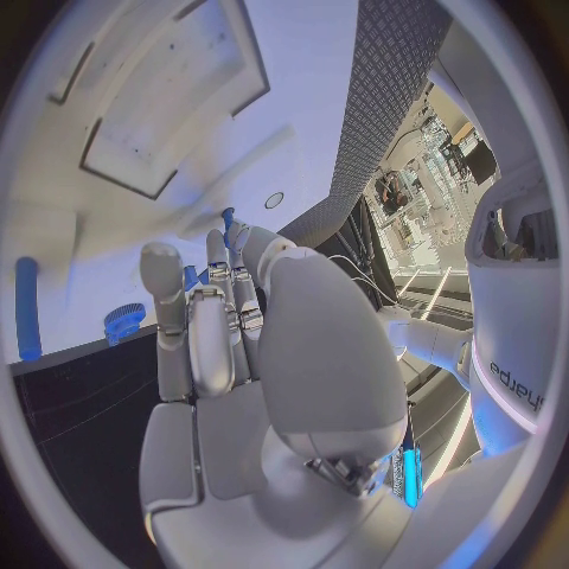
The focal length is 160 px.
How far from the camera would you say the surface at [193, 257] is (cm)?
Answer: 16.0cm
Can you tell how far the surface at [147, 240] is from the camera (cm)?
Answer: 9.8cm
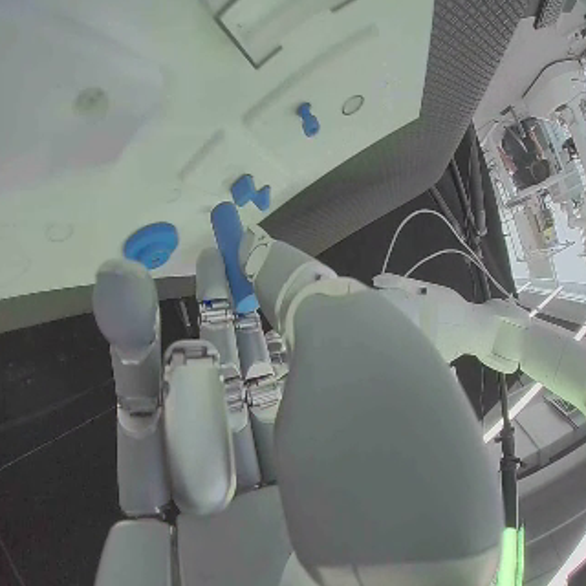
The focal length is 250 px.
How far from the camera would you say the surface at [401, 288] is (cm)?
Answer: 32.8cm
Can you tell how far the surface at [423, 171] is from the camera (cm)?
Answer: 46.6cm
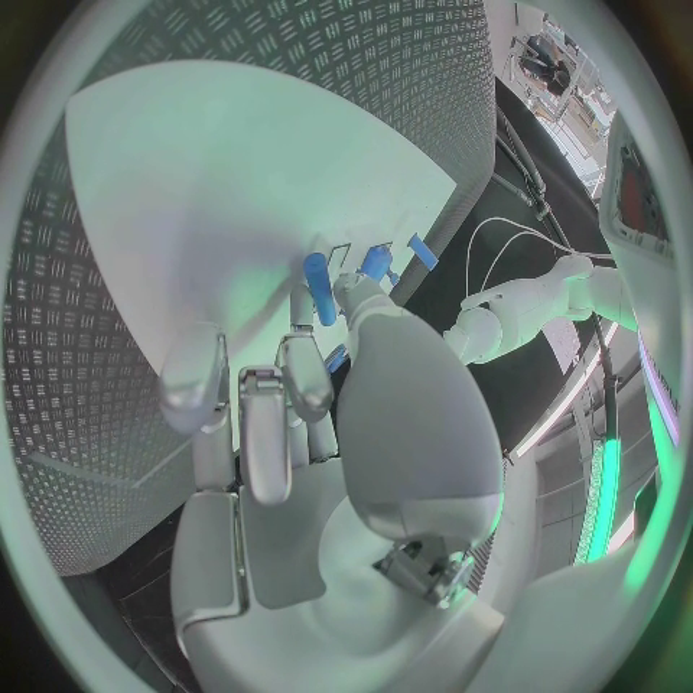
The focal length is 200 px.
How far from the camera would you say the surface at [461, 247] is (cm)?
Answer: 62.6cm
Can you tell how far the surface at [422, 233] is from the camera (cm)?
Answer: 27.2cm
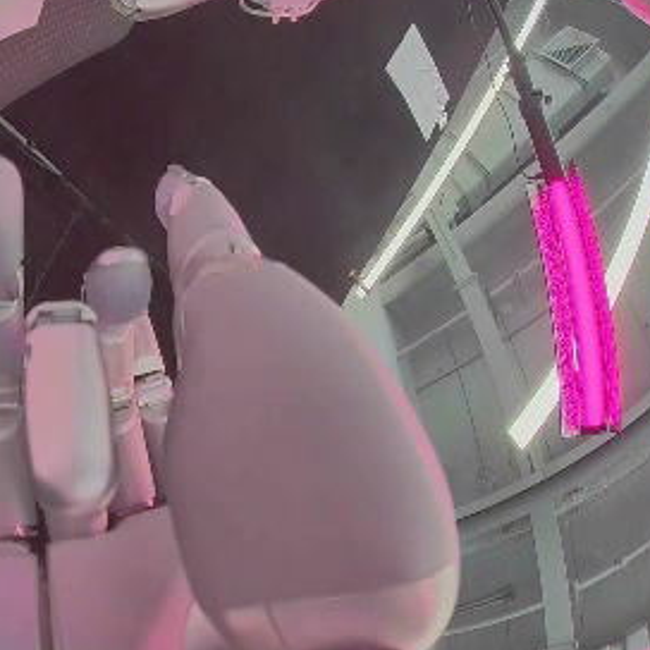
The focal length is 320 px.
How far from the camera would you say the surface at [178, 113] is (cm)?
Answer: 74.5cm
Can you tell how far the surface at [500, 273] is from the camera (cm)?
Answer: 283.3cm
